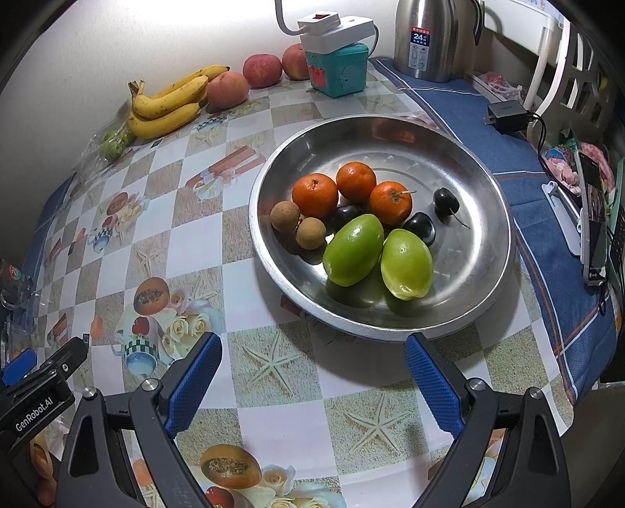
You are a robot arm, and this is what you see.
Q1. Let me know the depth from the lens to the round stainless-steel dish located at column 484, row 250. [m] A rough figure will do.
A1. approximately 0.17 meters

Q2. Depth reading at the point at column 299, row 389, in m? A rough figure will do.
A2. approximately 0.16 meters

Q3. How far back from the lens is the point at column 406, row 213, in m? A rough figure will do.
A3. approximately 0.18 meters

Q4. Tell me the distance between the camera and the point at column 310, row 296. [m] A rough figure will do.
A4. approximately 0.15 meters

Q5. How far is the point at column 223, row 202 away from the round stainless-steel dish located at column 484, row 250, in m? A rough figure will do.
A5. approximately 0.26 meters

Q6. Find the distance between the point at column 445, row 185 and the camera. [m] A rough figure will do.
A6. approximately 0.21 meters

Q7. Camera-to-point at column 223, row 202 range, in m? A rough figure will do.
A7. approximately 0.23 meters

